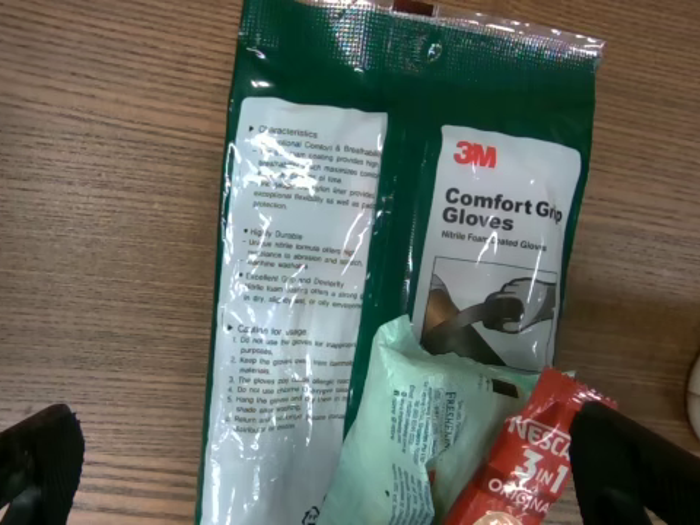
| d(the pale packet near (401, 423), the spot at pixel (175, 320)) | 9 cm |
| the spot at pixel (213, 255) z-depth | 17 cm |
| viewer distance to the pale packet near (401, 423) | 14 cm |
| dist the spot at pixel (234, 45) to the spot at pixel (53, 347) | 13 cm |
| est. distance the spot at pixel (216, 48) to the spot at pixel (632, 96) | 17 cm |
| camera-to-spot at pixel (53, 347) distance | 17 cm |
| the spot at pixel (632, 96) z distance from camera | 20 cm |
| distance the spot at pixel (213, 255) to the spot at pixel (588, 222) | 15 cm |
